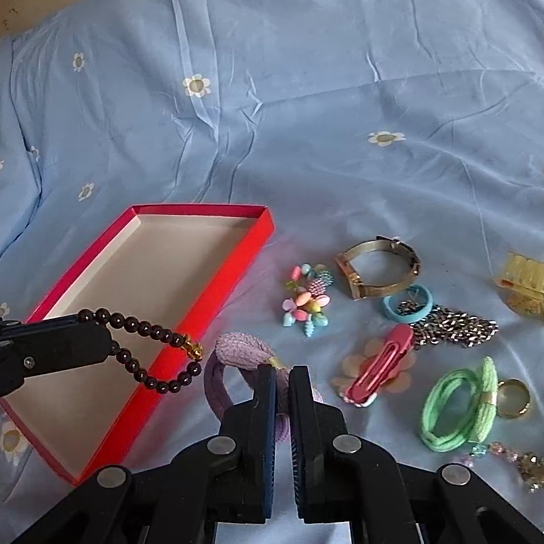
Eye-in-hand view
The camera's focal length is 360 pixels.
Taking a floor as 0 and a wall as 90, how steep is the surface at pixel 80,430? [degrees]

3 degrees

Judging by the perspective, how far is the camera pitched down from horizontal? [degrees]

40 degrees

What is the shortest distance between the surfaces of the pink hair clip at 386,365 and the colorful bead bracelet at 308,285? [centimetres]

4.6 cm

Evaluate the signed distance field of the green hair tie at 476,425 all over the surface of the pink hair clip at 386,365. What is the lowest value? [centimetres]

3.0 cm

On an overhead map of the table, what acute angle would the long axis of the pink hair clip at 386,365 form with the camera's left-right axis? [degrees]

43 degrees

